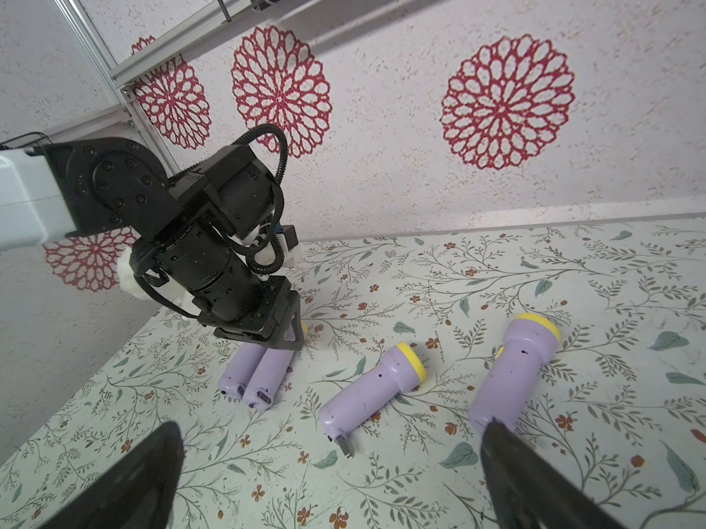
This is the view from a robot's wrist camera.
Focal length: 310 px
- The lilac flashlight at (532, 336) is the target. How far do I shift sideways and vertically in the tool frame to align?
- 19.4 cm to the right; 10.2 cm down
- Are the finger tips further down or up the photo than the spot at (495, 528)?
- up
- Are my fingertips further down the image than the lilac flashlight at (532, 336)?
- yes
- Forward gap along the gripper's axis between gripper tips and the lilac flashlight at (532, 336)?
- 17.9 cm
